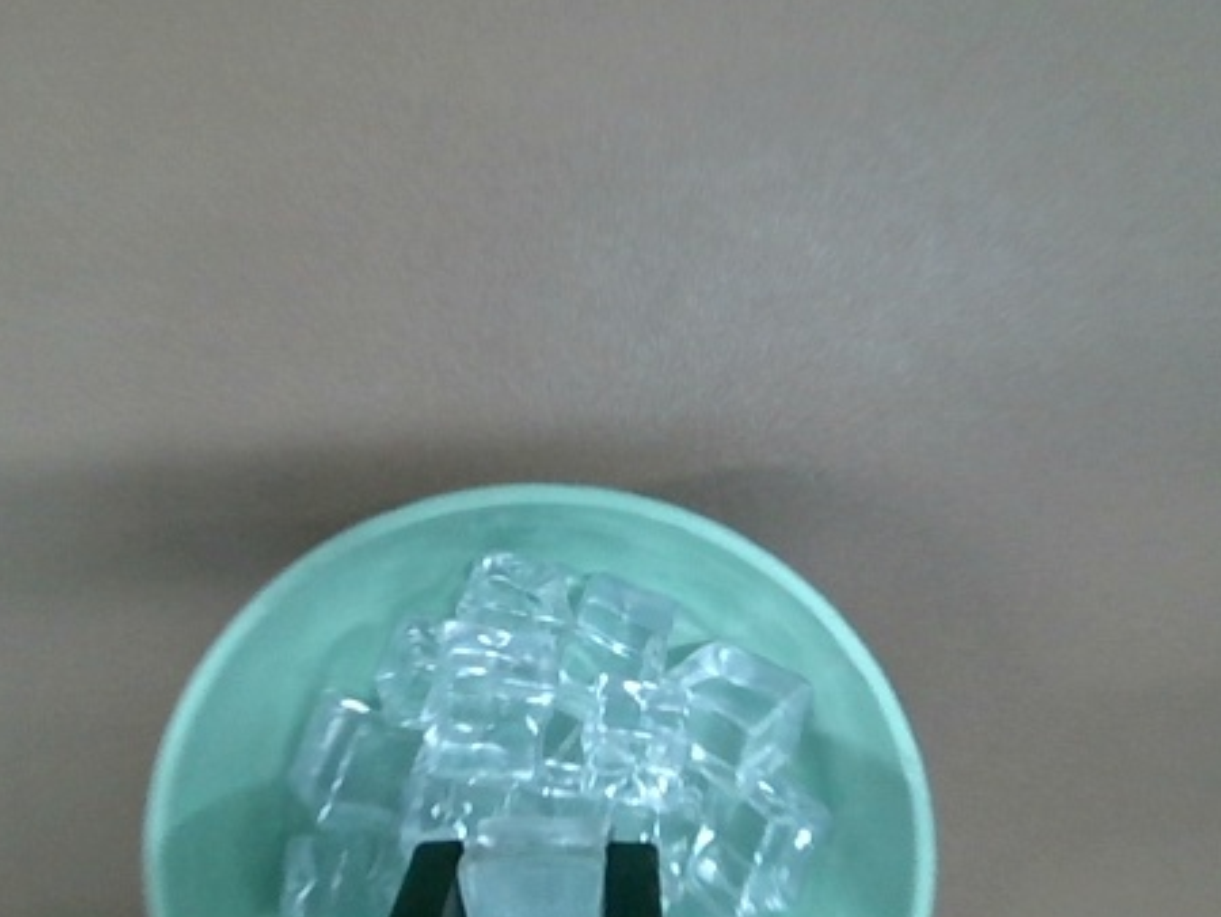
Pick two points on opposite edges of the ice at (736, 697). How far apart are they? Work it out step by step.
Real span ≈ 2.4 cm
Edges: (706, 766), (755, 657)
Span in pixels = √((755 - 706)² + (766 - 657)²) = 120 px
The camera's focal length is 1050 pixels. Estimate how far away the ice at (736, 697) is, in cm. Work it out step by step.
Distance = focal length × real span / span in pixels = 1050 × 2.4 / 120 = 21.0 cm
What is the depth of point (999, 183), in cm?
21.9
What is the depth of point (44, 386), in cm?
22.3
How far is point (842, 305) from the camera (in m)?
0.22
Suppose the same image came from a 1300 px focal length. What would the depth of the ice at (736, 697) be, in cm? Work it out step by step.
Distance = focal length × real span / span in pixels = 1300 × 2.4 / 120 = 26.0 cm
